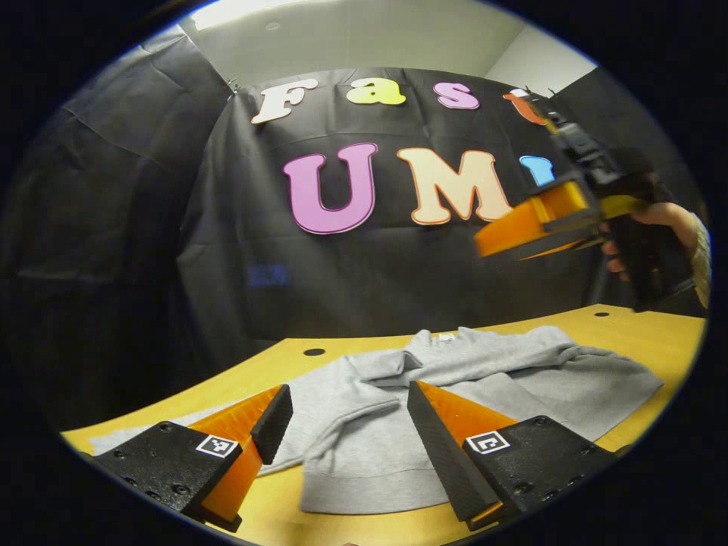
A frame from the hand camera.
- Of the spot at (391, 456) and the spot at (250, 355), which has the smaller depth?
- the spot at (391, 456)
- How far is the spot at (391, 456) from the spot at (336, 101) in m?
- ~1.063 metres
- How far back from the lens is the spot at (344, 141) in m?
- ~0.674 metres
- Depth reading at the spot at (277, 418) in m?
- ~0.101 metres
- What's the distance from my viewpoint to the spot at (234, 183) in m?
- ~0.731 metres
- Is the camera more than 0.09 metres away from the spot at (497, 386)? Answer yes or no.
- yes
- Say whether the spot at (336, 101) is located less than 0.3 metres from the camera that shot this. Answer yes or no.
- no
